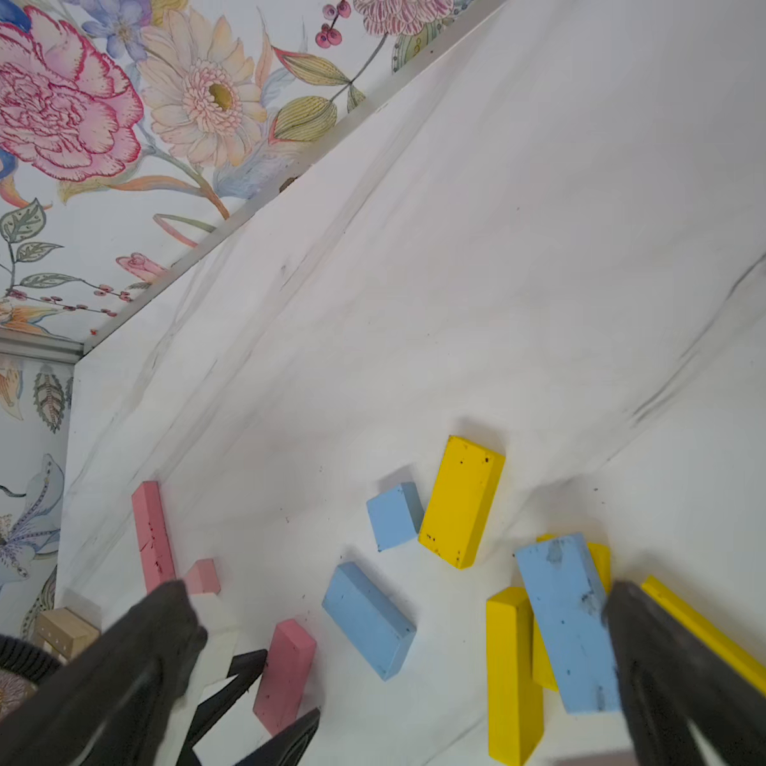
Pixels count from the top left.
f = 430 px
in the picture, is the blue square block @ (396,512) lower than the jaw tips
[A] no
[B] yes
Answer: A
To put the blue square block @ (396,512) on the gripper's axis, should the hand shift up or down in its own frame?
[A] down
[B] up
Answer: A
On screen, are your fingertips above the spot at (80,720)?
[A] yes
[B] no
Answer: A
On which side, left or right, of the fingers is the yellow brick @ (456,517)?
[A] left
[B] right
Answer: B
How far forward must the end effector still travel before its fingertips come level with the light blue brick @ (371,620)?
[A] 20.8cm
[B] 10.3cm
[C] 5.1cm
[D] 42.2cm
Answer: B
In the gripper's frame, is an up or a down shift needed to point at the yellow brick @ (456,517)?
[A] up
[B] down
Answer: B
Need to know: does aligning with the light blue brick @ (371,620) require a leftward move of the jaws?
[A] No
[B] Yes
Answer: B
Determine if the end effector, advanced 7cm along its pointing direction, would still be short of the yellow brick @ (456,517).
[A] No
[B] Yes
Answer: B
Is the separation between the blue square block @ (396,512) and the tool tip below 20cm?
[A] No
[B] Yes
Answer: B
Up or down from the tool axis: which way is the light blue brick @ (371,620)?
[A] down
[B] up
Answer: A
